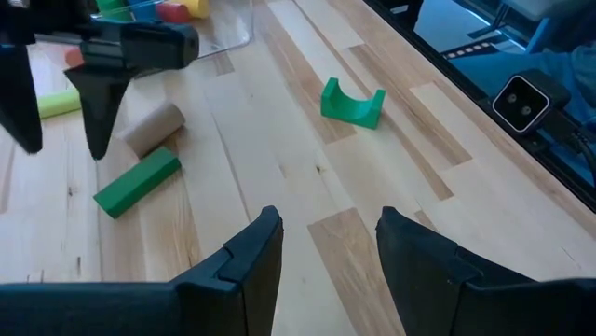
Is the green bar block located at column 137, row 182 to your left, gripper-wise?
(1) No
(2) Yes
(2) Yes
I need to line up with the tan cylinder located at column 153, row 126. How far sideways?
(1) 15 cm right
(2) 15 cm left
(2) 15 cm left
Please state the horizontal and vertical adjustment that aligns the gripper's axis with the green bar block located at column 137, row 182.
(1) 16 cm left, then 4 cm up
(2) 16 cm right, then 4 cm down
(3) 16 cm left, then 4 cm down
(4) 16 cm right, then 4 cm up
(3) 16 cm left, then 4 cm down
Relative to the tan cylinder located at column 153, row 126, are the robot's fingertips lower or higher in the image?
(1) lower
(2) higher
(1) lower
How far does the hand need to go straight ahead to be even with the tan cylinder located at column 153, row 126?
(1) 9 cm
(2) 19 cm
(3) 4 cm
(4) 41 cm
(2) 19 cm
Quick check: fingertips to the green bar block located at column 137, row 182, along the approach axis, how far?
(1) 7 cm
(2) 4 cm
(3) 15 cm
(3) 15 cm
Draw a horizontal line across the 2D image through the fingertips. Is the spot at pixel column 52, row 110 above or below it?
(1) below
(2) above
(2) above
